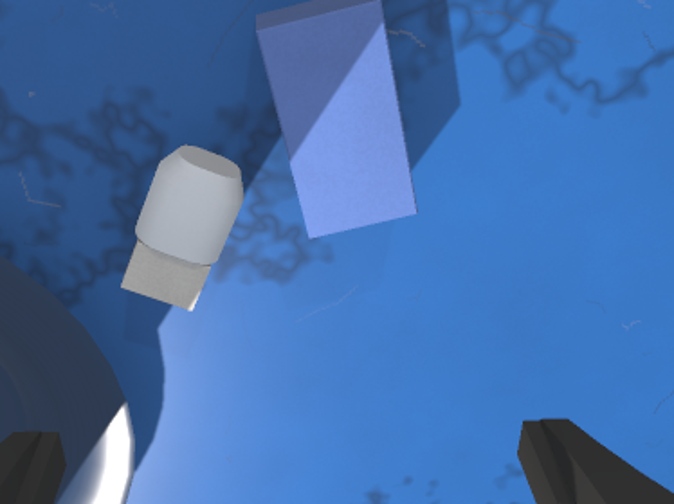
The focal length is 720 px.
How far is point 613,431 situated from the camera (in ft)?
0.819

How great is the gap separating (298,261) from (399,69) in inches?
2.40

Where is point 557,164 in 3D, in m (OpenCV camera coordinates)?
(0.060, -0.024, 0.201)

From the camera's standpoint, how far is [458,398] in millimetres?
237

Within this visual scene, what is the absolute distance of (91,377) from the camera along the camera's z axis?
202 mm

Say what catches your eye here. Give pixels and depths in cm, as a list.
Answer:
- block (339,110): 16.5 cm
- plug (184,225): 17.8 cm

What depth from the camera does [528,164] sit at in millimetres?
200

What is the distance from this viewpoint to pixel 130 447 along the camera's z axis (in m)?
0.214

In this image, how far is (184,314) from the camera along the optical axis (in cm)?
21.1

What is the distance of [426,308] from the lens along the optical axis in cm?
21.9

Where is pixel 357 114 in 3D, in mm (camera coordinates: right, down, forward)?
(5, -32, 166)

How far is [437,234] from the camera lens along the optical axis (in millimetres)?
207
